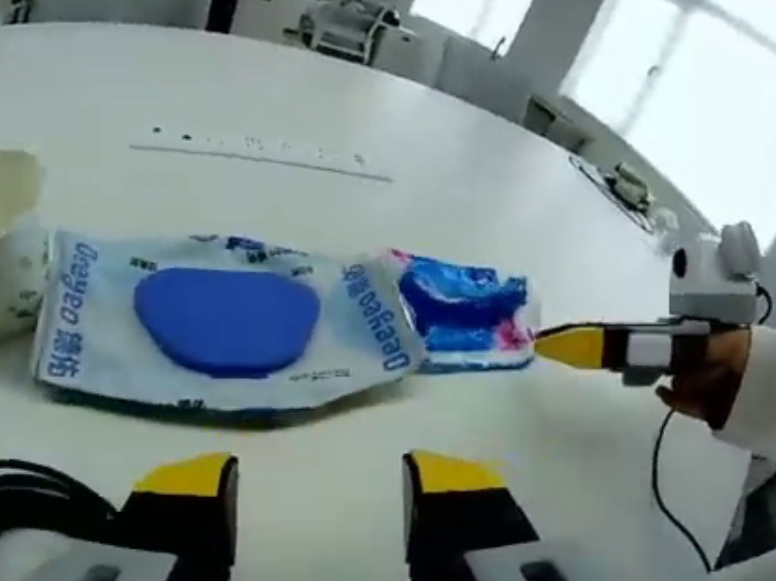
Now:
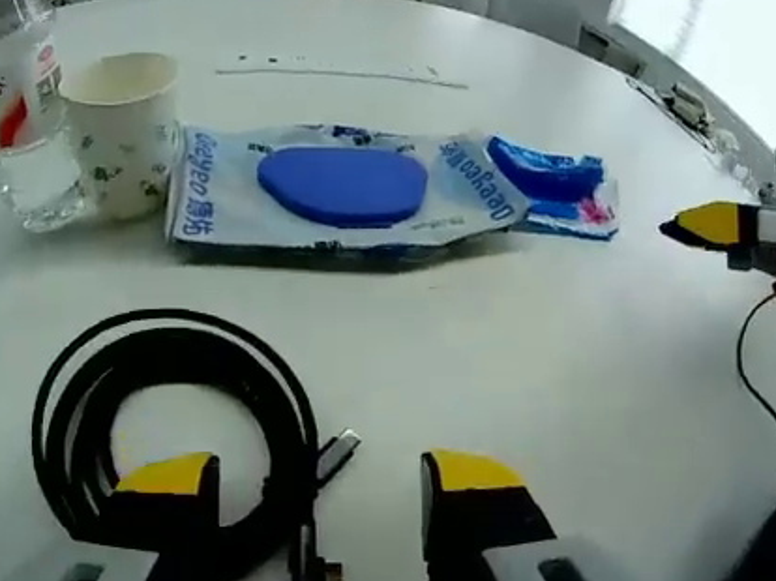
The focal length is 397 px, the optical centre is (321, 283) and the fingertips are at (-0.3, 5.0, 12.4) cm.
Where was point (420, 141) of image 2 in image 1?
[321, 261]
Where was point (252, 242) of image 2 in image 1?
[115, 394]
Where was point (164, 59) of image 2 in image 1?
[37, 167]
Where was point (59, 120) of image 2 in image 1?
out of view
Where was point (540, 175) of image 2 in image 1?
[455, 305]
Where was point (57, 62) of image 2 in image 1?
out of view
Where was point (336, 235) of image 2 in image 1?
[204, 390]
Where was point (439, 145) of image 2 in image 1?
[342, 267]
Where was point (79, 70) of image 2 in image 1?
out of view
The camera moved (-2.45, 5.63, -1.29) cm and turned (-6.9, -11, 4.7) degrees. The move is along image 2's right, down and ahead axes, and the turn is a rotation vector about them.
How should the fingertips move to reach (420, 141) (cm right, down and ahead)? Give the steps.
Match in image 1: (321, 261)
Lens distortion: too large to triangulate
Estimated depth ≈ 27.6 cm
Right of the camera ≈ 7.4 cm
Down from the camera ≈ -10.6 cm
From the fingertips = (right, down, depth) - fingertips = (7.4, -10.6, 27.6) - (-0.3, 5.0, 12.4) = (7.7, -15.6, 15.2) cm
Would closing now pinch that exact spot? no
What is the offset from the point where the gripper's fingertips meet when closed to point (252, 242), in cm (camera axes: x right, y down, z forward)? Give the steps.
Match in image 1: (115, 394)
Lens distortion: too large to triangulate
Estimated depth ≈ 19.2 cm
Right of the camera = (x - centre x) · depth / focal length = (252 - 321) · 19.2 / 397 = -3.3 cm
Down from the camera = (y - centre y) · depth / focal length = (242 - 283) · 19.2 / 397 = -2.0 cm
From the fingertips = (right, down, depth) - fingertips = (-3.3, -2.0, 19.2) - (-0.3, 5.0, 12.4) = (-3.0, -7.0, 6.8) cm
Would closing now pinch that exact spot? no
